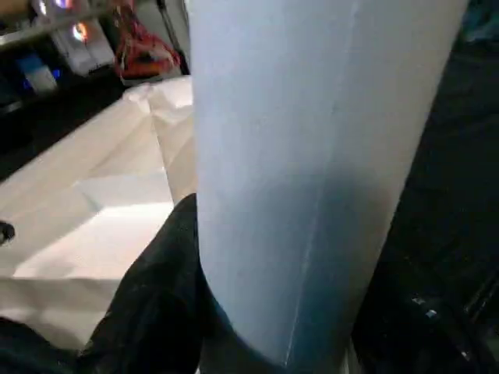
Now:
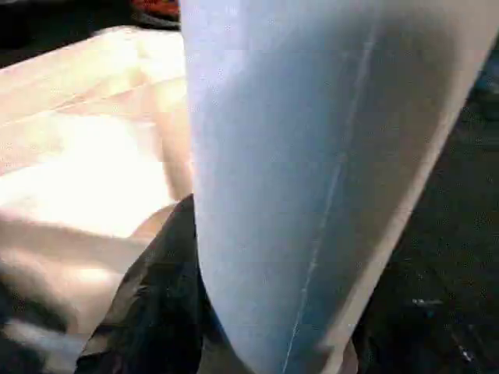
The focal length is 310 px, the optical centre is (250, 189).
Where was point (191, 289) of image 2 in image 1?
on the gripper
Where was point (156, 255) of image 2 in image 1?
on the gripper
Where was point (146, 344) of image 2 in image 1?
on the gripper
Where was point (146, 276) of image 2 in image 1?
on the gripper
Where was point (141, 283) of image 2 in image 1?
on the gripper
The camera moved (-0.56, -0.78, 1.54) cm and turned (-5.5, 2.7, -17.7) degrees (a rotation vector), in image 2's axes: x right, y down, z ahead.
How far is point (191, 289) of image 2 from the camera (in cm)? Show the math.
Match in image 1: it moves with the camera, so can't triangulate
Depth by eye: about 6.7 cm
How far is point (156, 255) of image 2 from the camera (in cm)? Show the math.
Match in image 1: it moves with the camera, so can't triangulate
Depth by eye: about 7.0 cm
